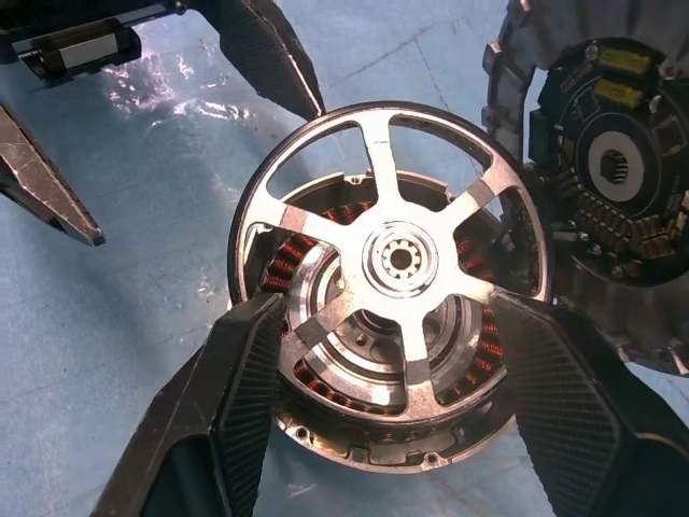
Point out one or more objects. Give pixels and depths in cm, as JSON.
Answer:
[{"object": "spoked rotor", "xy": [392, 259], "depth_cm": 10.9}]

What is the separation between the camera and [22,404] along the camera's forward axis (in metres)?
0.14

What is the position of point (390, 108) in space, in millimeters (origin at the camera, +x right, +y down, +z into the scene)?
(15, -44, 122)

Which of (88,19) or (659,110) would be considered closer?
(659,110)

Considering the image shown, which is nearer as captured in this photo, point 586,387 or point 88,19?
point 586,387

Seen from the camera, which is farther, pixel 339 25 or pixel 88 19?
pixel 339 25

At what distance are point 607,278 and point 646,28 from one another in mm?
57

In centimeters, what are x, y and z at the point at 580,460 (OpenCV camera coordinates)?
(3.8, 3.2, 6.6)

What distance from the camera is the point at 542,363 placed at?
0.08 m

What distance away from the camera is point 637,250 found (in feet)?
0.33

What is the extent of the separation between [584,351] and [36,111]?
223 millimetres

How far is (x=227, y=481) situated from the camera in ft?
0.21

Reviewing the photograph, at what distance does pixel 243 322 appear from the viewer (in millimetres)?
80

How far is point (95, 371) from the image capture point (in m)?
0.14

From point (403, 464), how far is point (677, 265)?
0.08 meters

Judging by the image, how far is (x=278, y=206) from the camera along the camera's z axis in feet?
0.37

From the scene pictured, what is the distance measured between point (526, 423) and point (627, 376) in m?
0.03

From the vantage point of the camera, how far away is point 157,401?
0.06 m
